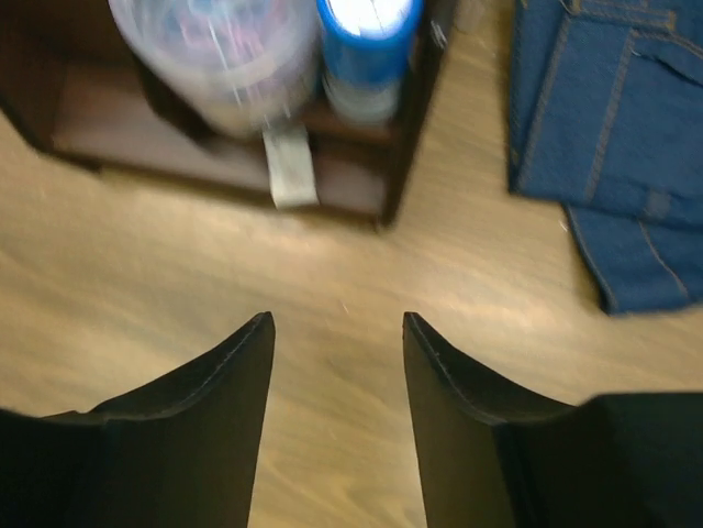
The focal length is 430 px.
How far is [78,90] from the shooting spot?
21.3cm

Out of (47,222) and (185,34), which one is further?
(47,222)

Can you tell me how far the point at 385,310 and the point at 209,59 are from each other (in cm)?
16.5

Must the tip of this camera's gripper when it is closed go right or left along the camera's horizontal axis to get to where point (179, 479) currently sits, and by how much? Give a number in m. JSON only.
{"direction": "left", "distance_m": 0.022}

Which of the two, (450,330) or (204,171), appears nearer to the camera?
(204,171)

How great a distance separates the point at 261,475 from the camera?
0.248m

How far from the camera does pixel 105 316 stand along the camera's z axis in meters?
0.253

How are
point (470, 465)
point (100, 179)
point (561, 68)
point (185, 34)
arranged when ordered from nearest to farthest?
point (470, 465)
point (185, 34)
point (561, 68)
point (100, 179)

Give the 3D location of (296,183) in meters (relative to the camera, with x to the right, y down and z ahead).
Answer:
(-0.027, -0.039, 0.200)

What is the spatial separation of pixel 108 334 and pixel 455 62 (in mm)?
265

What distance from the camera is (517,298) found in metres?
0.253

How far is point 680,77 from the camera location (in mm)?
240

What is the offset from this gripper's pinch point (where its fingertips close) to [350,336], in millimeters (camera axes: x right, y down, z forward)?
(4, 21, 103)

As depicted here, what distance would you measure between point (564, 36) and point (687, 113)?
3.27 inches

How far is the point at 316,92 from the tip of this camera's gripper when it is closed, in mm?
89

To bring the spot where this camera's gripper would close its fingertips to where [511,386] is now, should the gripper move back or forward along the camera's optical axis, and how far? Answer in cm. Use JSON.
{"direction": "back", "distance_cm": 6.4}

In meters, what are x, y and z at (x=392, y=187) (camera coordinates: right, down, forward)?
(0.016, -0.034, 0.185)

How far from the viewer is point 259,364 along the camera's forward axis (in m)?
0.122

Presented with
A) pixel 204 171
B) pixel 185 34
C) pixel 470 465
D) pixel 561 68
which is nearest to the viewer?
pixel 470 465

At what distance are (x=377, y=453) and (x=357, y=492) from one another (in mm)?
25

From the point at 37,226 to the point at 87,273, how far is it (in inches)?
1.66

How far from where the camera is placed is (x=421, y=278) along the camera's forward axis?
10.01 inches

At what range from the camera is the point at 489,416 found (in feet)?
0.208

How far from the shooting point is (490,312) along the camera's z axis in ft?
0.830

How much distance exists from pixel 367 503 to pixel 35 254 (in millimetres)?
245

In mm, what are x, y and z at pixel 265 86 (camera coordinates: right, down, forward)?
(-28, -56, 135)

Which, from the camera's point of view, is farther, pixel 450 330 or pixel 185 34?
pixel 450 330
